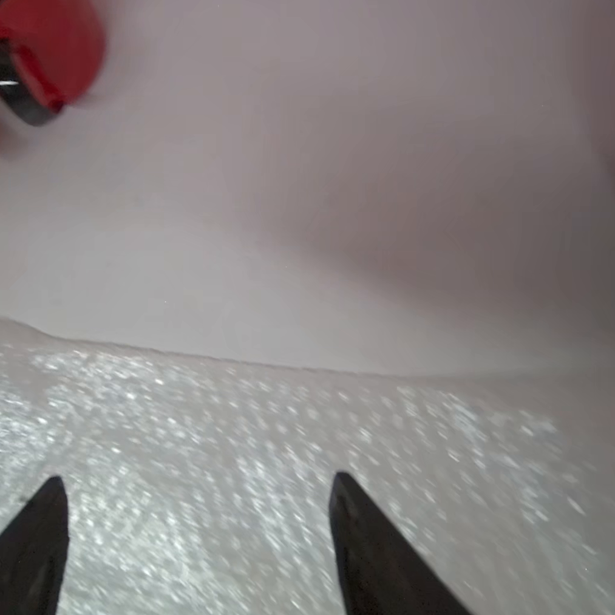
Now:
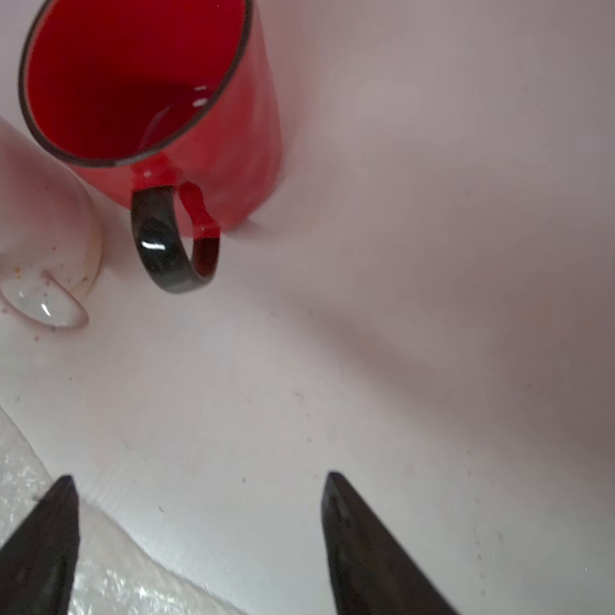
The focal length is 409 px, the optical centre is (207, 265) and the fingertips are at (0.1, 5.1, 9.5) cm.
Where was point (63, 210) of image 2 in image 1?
out of view
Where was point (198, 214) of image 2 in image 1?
[40, 77]
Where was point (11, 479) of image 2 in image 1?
out of view
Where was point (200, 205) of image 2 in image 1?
[39, 69]
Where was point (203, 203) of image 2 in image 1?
[41, 68]
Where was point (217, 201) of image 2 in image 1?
[52, 68]
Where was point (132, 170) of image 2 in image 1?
out of view
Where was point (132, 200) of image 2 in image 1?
out of view
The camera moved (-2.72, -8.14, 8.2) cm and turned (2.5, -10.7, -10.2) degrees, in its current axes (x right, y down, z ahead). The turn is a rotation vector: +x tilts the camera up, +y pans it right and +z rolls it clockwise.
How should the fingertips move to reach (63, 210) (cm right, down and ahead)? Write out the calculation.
In image 1: out of view, so can't triangulate
Depth ≈ 18.6 cm
Right of the camera ≈ -6.5 cm
Down from the camera ≈ -2.3 cm
Offset = (right, down, depth) - fingertips = (-6.5, -2.3, 18.6) - (0.1, 5.1, 9.5) = (-6.6, -7.4, 9.1) cm
Between the fingers? no
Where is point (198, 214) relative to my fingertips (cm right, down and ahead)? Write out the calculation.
In image 1: (40, 77)
Lens distortion: small, but non-square pixels can throw off triangulation
Depth ≈ 15.3 cm
Right of the camera = (x - centre x) * depth / focal length = (198 - 207) * 15.3 / 409 = -0.3 cm
Down from the camera = (y - centre y) * depth / focal length = (214 - 265) * 15.3 / 409 = -1.9 cm
Offset = (right, down, depth) - fingertips = (-0.3, -1.9, 15.3) - (0.1, 5.1, 9.5) = (-0.4, -7.0, 5.8) cm
Between the fingers? no
